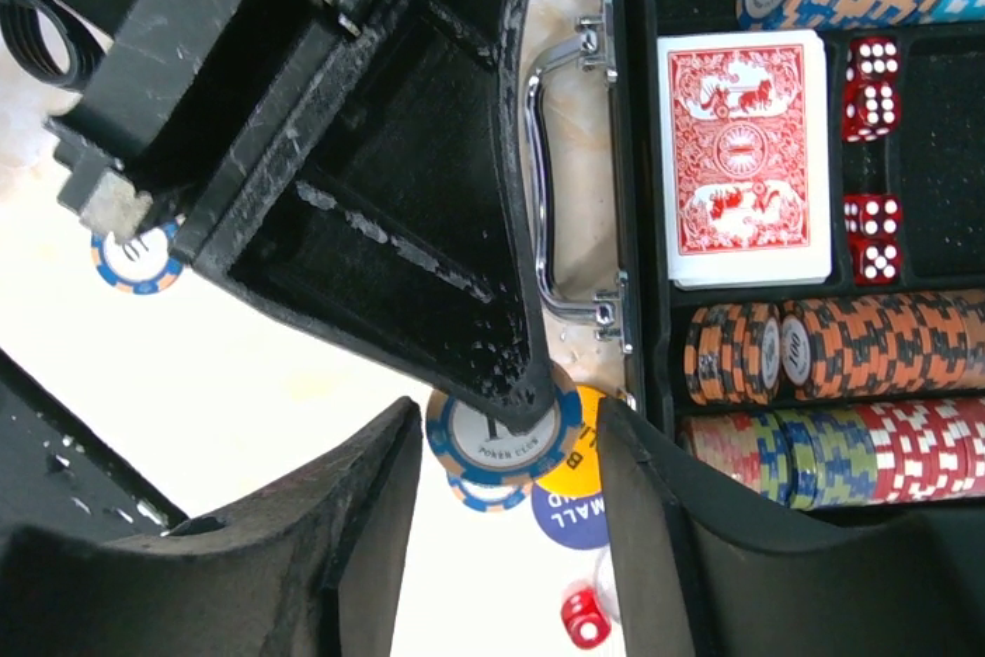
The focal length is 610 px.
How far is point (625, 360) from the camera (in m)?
0.24
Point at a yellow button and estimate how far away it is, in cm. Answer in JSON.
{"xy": [574, 480], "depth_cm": 26.4}
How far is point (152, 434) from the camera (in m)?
0.27
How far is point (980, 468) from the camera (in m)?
0.23
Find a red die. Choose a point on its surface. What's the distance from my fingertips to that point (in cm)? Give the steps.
Where the fingertips would meet: pixel (511, 408), depth ≈ 14.9 cm
Red die: pixel (872, 208), depth ≈ 23.7 cm
Forward = object depth - fingertip depth = 23.7 - 14.9 = 8.8 cm
Right of the fingertips ≈ 13.9 cm
Down from the fingertips ≈ -6.6 cm
Straight-line distance = √(forward² + right² + down²) = √(8.8² + 13.9² + (-6.6)²) = 17.7 cm
